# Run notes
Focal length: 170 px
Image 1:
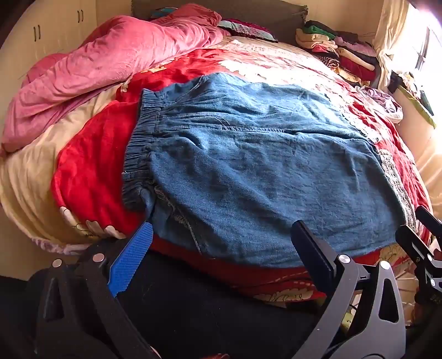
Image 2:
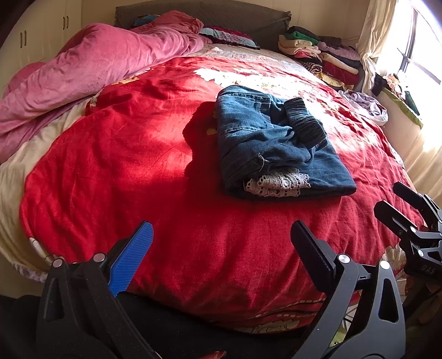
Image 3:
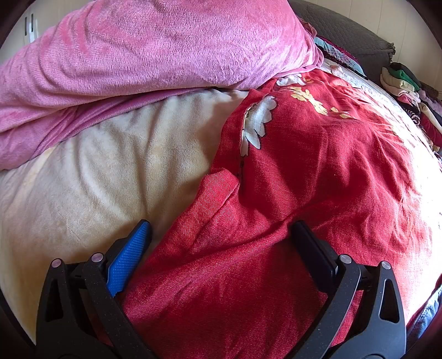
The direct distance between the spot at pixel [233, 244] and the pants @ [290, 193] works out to 0.049 m.
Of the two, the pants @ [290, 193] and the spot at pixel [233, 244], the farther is the pants @ [290, 193].
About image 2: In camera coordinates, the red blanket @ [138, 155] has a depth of 0.187 m.
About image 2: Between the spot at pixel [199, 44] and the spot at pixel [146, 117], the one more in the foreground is the spot at pixel [146, 117].
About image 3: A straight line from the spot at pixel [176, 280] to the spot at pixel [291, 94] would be 0.177 m long.
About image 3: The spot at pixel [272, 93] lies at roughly 0.147 m from the camera.
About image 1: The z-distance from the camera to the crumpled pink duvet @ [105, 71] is 0.289 m.
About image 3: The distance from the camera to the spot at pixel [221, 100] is 0.194 m.
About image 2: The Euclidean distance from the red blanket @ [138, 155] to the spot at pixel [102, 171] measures 0.050 m.
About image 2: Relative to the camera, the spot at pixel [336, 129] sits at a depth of 0.326 m.
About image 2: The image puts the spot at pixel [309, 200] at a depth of 0.183 m.
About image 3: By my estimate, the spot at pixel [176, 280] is 0.063 m from the camera.
